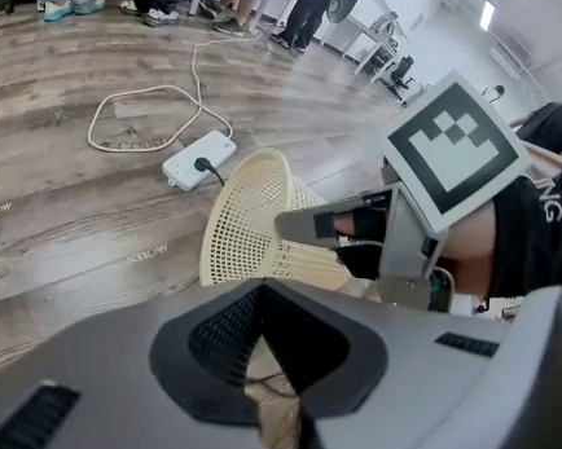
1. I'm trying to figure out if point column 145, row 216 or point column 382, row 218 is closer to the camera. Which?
Point column 382, row 218.
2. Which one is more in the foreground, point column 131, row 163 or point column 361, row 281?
Point column 131, row 163.
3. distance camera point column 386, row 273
About 11.2 cm.
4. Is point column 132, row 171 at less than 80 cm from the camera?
Yep.
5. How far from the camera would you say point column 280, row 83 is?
About 96.9 cm.
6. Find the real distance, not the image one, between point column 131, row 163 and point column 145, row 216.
About 14.9 cm.
